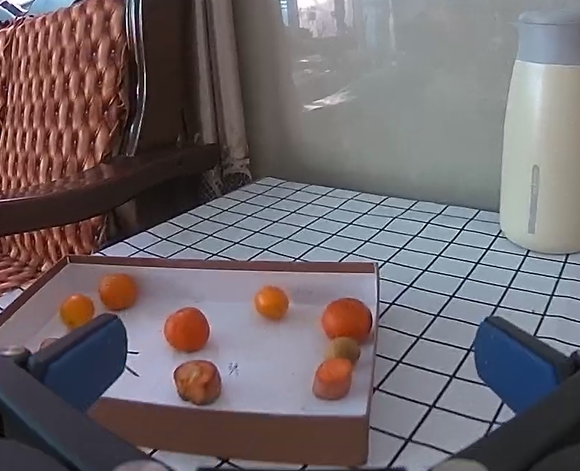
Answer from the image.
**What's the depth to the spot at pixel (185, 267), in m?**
0.539

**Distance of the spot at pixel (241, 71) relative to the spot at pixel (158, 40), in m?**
0.172

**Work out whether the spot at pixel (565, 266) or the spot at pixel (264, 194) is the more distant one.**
spot at pixel (264, 194)

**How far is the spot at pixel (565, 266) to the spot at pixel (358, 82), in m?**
0.432

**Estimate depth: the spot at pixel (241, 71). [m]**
0.945

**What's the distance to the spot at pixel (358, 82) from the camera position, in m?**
0.814

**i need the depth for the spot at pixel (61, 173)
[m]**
0.940

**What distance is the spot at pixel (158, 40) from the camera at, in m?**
0.837

